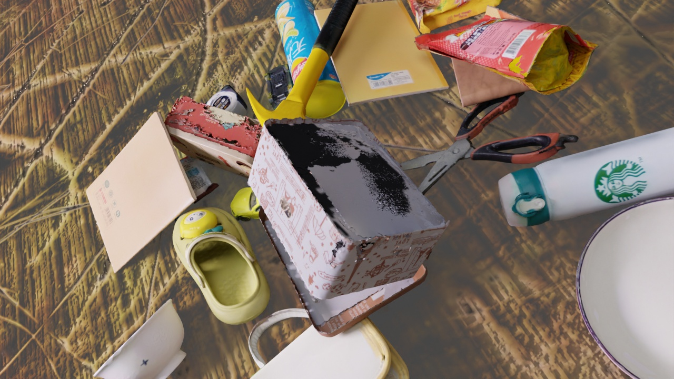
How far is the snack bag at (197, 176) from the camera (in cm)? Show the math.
Opposite edges: (182, 158), (207, 194)
Real size across the line of sight: about 6.7 cm
Size in the image = sqrt((207 - 182)^2 + (194 - 158)^2) = 44 px
Focal length: about 480 px
Depth = focal length * real size / size in the image = 480 * 6.7 / 44 = 73.1 cm
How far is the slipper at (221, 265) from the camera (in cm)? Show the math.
Opposite edges: (189, 211), (255, 318)
Real size across the line of sight: about 16.0 cm
Size in the image = sqrt((255 - 189)^2 + (318 - 211)^2) = 126 px
Depth = focal length * real size / size in the image = 480 * 16.0 / 126 = 61.0 cm
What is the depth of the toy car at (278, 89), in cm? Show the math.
Opposite edges: (269, 70), (276, 108)
Real size across the line of sight: about 6.0 cm
Size in the image = sqrt((276 - 269)^2 + (108 - 70)^2) = 39 px
Depth = focal length * real size / size in the image = 480 * 6.0 / 39 = 73.8 cm
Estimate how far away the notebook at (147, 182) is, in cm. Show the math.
Opposite edges: (158, 112), (114, 271)
Real size across the line of sight: about 23.8 cm
Size in the image = sqrt((158 - 114)^2 + (271 - 112)^2) = 165 px
Depth = focal length * real size / size in the image = 480 * 23.8 / 165 = 69.2 cm
